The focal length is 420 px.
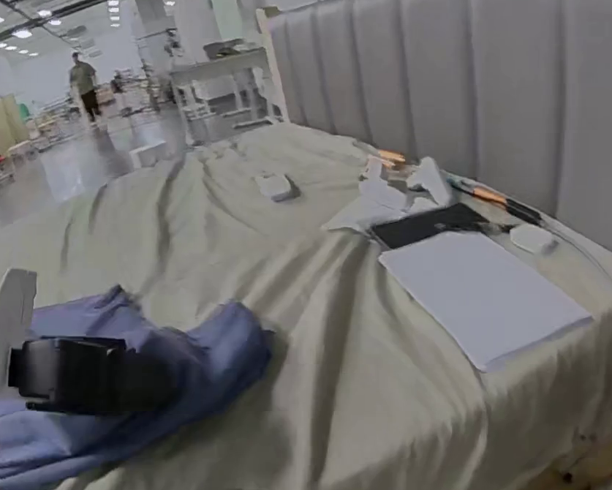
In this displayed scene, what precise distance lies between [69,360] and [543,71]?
620 millimetres

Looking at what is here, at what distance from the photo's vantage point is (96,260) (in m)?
0.653

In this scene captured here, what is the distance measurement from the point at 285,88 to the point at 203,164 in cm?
38.8

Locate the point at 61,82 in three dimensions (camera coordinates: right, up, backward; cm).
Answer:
(-410.0, 304.0, -614.1)

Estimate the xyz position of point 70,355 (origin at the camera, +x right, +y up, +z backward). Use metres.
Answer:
(-0.131, -0.059, -0.200)

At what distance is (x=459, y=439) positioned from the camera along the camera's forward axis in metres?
0.302

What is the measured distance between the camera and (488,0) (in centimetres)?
51.9

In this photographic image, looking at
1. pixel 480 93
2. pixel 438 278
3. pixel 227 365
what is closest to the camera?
pixel 227 365

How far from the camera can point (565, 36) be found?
1.426 ft

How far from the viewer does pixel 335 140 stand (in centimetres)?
102.0

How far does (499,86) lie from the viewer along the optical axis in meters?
0.567

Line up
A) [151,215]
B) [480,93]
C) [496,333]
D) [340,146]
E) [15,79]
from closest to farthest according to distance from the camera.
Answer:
[496,333], [480,93], [151,215], [340,146], [15,79]

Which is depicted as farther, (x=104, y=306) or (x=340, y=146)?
(x=340, y=146)

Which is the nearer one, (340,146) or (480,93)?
(480,93)

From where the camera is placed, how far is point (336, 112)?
3.366 ft

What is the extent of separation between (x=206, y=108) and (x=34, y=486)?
5.407 metres

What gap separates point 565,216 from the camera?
53.5cm

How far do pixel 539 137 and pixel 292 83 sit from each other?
31.57 inches

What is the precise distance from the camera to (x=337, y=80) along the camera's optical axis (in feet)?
3.170

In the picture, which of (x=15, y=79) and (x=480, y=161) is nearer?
(x=480, y=161)

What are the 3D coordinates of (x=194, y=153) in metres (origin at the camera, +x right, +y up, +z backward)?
(-0.319, 0.275, -1.183)

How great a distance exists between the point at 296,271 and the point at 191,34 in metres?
5.877

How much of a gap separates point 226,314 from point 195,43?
5.950 meters
